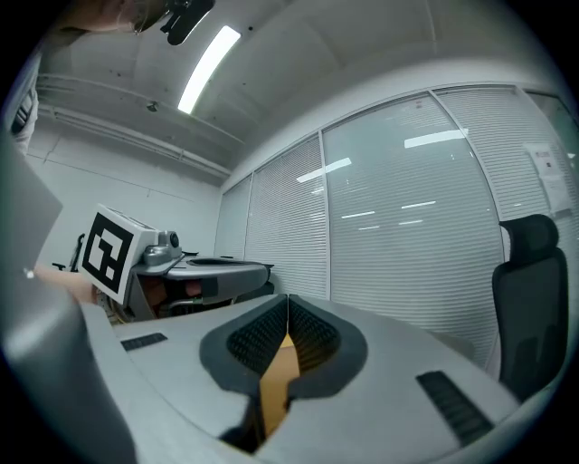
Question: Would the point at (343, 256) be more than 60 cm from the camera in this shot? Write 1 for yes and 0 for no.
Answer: 1

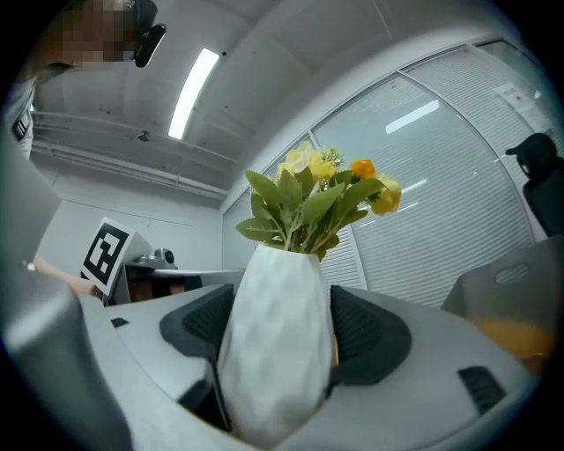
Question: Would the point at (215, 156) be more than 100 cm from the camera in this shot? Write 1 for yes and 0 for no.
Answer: 1

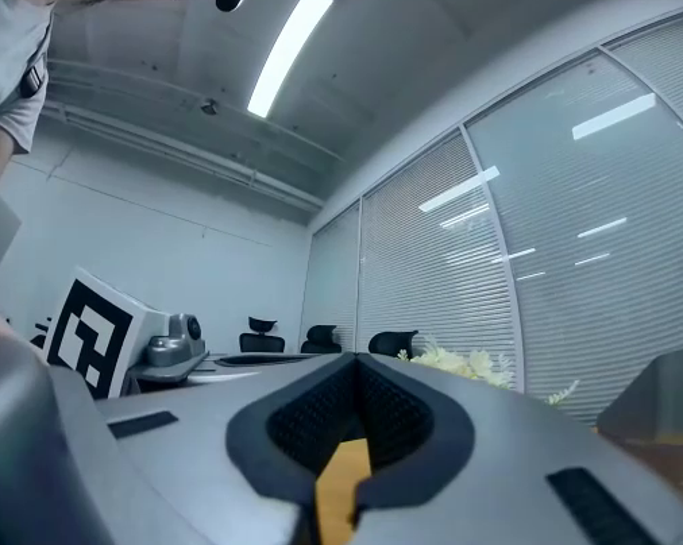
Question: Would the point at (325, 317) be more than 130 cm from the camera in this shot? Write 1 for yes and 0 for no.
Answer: 1

